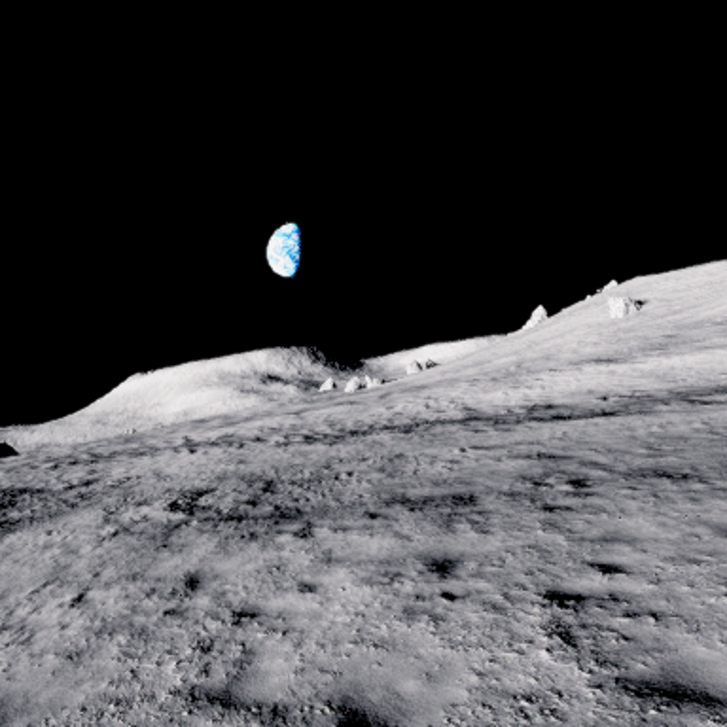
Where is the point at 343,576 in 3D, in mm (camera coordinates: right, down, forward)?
(-306, 3249, 8806)

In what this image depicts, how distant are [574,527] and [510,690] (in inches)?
193

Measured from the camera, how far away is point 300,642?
6.65 meters

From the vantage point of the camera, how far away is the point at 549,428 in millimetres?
21663

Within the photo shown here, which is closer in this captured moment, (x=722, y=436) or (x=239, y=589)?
(x=239, y=589)

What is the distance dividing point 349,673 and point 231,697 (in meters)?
1.17

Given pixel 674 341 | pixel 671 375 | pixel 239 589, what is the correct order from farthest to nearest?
pixel 674 341 → pixel 671 375 → pixel 239 589

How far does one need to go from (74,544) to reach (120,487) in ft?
38.1

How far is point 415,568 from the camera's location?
8.63m

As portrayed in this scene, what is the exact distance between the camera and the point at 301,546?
36.0 feet

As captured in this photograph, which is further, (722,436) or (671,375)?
(671,375)

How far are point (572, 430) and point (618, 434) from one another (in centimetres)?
242

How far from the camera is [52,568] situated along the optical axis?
40.8ft

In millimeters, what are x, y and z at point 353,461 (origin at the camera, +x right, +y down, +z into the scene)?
(-399, 3683, 21811)

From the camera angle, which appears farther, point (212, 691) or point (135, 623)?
point (135, 623)

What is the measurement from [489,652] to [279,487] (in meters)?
13.4

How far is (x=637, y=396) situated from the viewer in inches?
1079

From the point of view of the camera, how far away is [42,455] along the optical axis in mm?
76369

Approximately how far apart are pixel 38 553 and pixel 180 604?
7710 millimetres

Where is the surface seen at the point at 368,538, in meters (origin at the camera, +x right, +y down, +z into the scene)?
(0.08, 3.25, 10.74)

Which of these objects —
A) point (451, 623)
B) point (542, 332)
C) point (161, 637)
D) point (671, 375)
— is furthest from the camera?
point (542, 332)

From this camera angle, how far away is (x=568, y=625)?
6.02m

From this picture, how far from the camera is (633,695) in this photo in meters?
4.60
